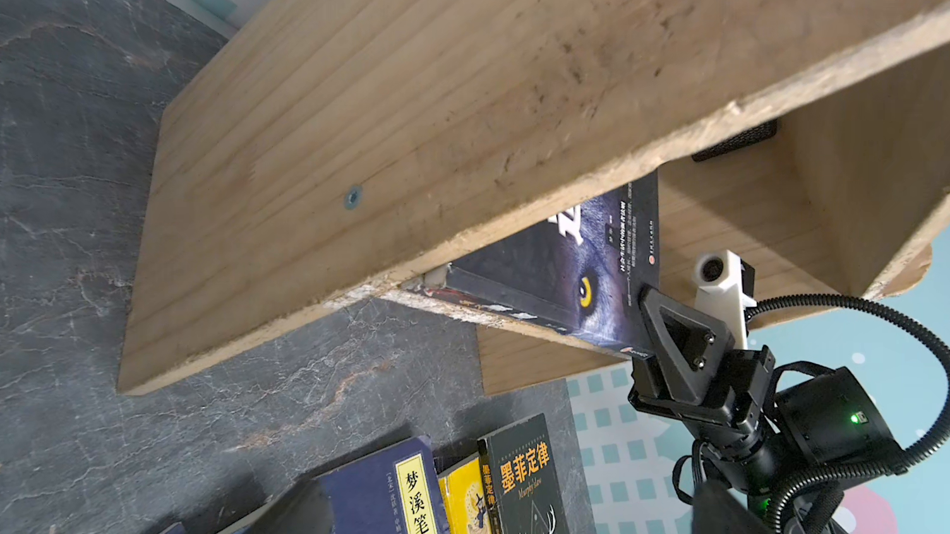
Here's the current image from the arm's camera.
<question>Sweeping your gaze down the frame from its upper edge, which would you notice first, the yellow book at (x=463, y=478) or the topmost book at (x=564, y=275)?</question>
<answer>the topmost book</answer>
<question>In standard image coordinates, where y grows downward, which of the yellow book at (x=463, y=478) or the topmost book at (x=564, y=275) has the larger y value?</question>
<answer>the yellow book</answer>
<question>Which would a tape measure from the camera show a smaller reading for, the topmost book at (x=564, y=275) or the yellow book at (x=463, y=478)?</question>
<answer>the topmost book</answer>
